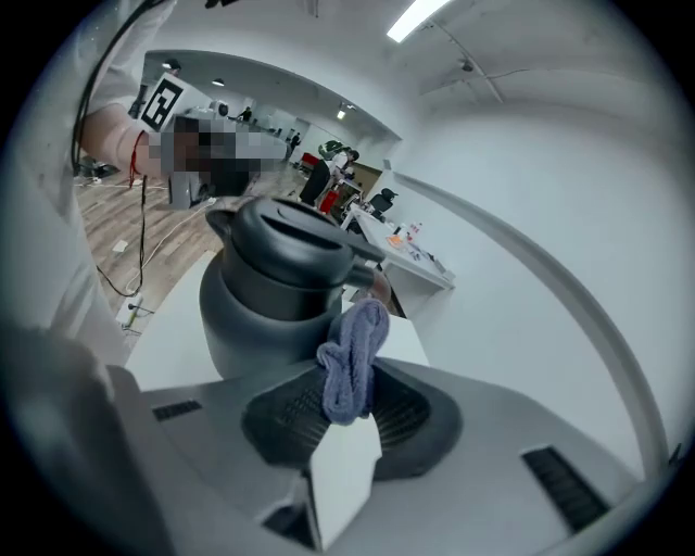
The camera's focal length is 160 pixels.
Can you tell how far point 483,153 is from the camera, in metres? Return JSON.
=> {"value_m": 1.31}
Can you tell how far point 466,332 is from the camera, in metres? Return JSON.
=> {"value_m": 1.25}
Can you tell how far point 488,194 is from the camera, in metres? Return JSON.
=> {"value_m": 1.25}
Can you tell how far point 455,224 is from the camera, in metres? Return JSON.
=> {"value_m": 1.62}
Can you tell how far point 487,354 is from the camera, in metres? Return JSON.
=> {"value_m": 1.03}
